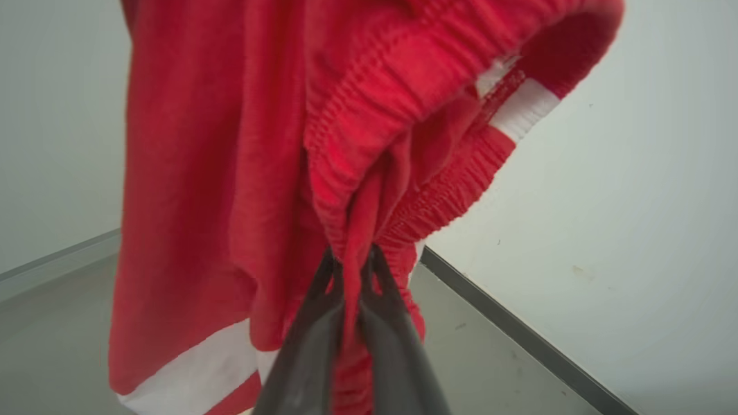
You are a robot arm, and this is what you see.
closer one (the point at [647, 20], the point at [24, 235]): the point at [647, 20]
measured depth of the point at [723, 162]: 350 millimetres
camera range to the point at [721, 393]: 390 millimetres
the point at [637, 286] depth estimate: 445 millimetres
